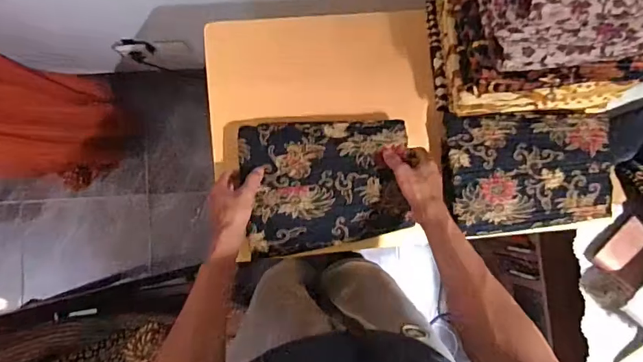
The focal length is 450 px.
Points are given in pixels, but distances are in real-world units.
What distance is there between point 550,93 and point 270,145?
1.374ft

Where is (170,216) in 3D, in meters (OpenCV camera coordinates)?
(-0.461, 0.108, 1.383)

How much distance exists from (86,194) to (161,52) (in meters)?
0.541

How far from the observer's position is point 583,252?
82.8 centimetres

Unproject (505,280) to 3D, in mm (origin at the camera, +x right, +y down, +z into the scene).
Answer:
(481, 259, 1179)

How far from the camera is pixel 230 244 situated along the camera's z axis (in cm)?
57.0

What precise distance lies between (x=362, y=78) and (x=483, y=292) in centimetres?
43.3

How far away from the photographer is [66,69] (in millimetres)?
1240

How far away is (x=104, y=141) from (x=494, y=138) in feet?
3.731

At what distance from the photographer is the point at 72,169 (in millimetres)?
1376

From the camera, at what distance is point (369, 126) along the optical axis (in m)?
0.699

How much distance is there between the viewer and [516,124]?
71.3 cm

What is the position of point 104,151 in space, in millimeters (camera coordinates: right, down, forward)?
(-662, -90, 1377)

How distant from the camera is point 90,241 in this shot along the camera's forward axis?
1.432 m

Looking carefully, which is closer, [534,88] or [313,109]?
[534,88]

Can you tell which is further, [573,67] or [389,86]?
[389,86]

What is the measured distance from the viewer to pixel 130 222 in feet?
4.699

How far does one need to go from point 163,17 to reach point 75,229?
29.06 inches

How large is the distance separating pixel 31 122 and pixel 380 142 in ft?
3.641

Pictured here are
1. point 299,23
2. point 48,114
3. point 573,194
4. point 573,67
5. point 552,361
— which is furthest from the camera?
point 48,114

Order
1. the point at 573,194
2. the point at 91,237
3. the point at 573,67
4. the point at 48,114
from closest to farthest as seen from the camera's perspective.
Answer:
the point at 573,67 → the point at 573,194 → the point at 48,114 → the point at 91,237

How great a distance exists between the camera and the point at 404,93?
0.767 meters

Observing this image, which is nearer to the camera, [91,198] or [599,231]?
[599,231]
